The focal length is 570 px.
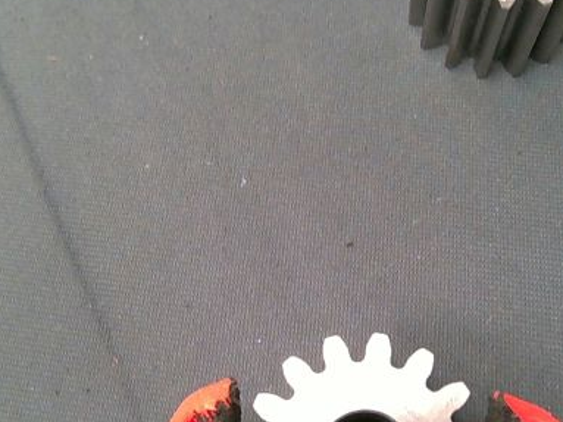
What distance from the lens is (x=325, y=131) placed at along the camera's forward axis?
0.142 m

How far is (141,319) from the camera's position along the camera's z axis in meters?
0.129

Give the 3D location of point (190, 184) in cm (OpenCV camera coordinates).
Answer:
(-2.2, -0.6, 14.0)

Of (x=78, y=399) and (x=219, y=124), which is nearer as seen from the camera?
(x=78, y=399)

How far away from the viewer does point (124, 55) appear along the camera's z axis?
157mm

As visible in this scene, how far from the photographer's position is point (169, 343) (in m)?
0.126

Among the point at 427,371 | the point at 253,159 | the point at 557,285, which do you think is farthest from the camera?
the point at 253,159

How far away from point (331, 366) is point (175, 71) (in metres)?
0.092

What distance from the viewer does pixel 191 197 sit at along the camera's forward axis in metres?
0.139

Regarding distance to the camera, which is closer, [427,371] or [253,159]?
[427,371]

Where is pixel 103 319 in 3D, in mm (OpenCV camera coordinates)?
(-40, 25, 130)

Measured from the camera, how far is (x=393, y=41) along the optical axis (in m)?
0.150

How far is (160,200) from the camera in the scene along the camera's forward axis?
0.140m

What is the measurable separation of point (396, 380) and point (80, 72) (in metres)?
0.116

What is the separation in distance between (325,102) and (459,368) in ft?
0.235

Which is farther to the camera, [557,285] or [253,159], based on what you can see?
[253,159]

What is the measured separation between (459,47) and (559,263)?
0.056 meters

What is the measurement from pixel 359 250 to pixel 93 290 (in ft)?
0.203

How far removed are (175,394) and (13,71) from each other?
0.098 meters

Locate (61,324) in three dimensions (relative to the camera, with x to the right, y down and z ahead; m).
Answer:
(-0.050, 0.026, 0.131)

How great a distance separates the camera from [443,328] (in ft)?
0.395

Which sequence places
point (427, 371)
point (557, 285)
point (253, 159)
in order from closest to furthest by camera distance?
1. point (427, 371)
2. point (557, 285)
3. point (253, 159)

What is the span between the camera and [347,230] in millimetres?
132
